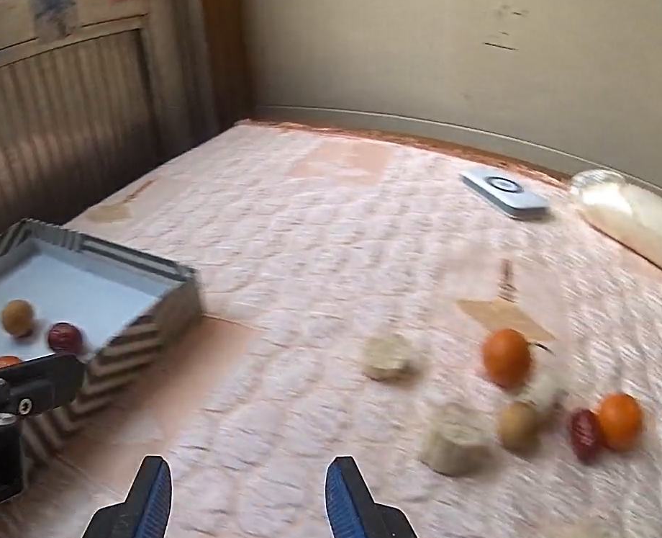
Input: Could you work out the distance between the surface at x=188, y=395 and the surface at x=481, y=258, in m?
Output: 0.259 m
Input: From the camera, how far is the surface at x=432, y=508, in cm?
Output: 17.9 cm
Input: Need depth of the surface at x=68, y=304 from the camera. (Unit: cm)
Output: 29.0 cm
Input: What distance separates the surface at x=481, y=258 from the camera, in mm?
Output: 362 mm
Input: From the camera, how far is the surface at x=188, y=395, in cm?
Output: 22.7 cm
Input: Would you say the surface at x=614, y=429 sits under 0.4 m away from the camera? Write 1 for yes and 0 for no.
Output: 1
